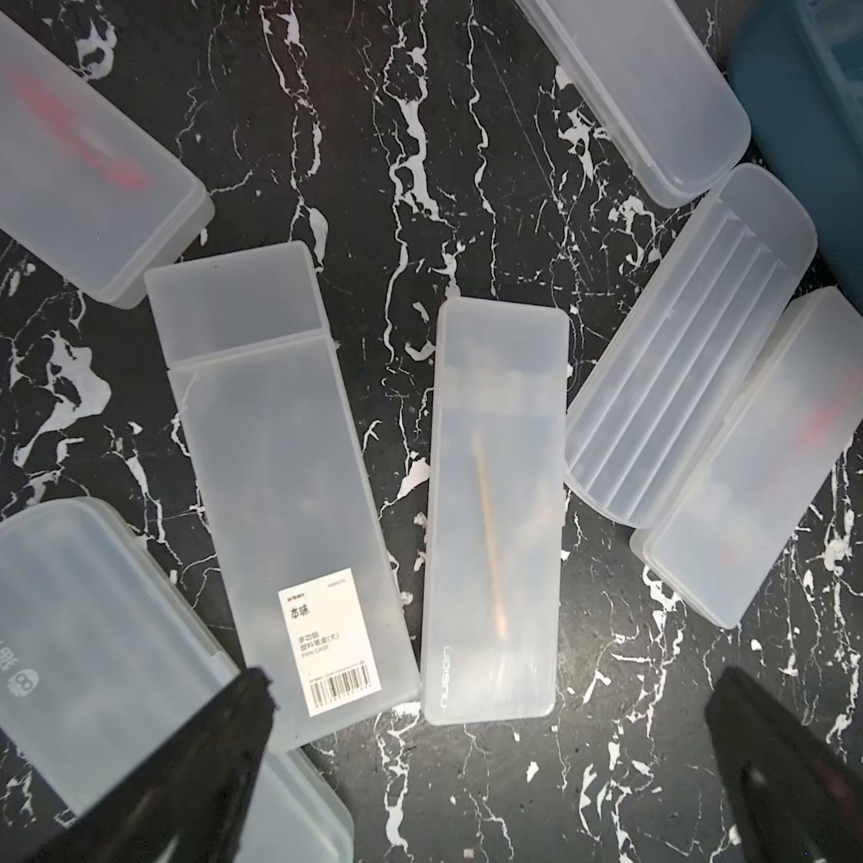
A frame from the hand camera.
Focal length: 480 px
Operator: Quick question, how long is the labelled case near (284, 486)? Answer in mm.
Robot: That's around 207 mm.
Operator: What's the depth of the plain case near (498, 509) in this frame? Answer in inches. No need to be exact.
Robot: Looks like 10 in.
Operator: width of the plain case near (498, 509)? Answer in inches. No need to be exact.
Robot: I'd put it at 3 in.
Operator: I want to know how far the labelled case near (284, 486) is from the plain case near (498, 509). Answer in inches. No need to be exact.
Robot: approx 4 in
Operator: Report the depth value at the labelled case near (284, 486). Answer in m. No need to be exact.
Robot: It's 0.22 m away.
